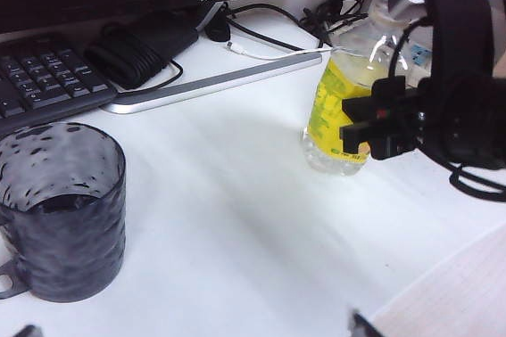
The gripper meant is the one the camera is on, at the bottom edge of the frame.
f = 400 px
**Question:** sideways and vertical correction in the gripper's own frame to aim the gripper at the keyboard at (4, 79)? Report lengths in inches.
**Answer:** Move 8.4 inches left and 1.3 inches down.

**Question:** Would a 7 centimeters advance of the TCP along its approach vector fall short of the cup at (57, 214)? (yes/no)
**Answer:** yes

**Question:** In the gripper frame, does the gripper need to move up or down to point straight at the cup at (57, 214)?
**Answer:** Move down.

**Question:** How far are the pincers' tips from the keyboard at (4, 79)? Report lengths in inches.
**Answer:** I'd put it at 15.1 inches.

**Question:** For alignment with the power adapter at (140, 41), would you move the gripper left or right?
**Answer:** Left, I think.

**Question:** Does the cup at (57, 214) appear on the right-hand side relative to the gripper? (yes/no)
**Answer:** no

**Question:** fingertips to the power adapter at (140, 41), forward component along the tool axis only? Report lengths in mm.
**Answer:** Approx. 411 millimeters.

